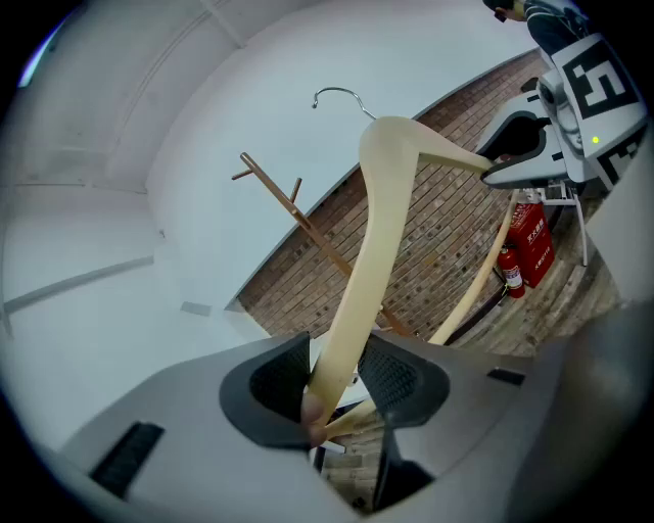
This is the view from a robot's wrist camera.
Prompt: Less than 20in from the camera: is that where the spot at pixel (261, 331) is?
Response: Nope.

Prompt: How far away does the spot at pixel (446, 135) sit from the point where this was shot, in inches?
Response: 26.4in.

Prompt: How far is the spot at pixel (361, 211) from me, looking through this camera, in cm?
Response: 87.4cm.

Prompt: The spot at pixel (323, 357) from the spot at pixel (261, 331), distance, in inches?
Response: 52.9in.

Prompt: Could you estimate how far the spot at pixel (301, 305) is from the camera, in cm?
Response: 107.2cm.

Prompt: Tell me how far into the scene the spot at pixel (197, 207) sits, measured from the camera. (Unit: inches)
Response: 35.2in.

